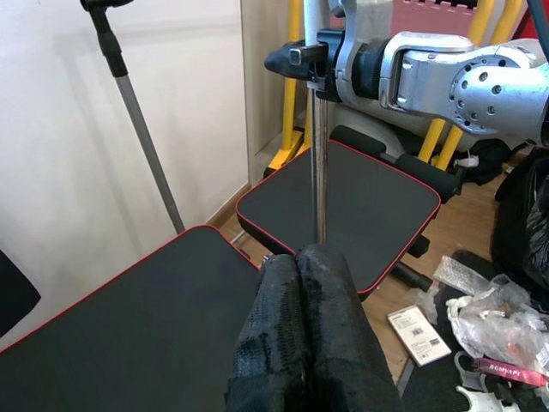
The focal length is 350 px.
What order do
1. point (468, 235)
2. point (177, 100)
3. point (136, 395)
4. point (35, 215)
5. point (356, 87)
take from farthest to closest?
point (468, 235) > point (177, 100) > point (35, 215) > point (136, 395) > point (356, 87)

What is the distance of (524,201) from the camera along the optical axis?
1.13m

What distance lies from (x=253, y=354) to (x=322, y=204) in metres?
0.42

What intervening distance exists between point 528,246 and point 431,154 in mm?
473

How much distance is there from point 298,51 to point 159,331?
376mm

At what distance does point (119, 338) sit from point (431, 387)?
0.76m

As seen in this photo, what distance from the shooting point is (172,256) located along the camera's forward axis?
0.53 metres

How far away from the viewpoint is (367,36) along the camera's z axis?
29.2 cm

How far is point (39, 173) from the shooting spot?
0.61 m

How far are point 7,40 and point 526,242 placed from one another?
1.31 meters

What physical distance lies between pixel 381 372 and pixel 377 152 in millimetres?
826

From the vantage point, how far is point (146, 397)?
0.40m

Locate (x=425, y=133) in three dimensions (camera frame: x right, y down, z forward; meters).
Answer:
(0.552, -0.276, 1.292)

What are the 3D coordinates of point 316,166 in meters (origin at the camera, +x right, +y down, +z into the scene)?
(0.048, -0.050, 0.423)

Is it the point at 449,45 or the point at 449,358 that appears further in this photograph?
the point at 449,358

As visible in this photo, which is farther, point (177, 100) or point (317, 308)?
point (177, 100)

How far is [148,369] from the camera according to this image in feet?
1.37

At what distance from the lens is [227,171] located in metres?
1.08

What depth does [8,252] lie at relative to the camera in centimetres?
61.1

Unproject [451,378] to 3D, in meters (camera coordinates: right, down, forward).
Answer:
(0.438, 0.431, 0.866)

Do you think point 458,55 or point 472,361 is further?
point 472,361

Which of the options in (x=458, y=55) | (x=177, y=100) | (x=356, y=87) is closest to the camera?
(x=458, y=55)

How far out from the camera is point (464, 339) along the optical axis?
926 mm
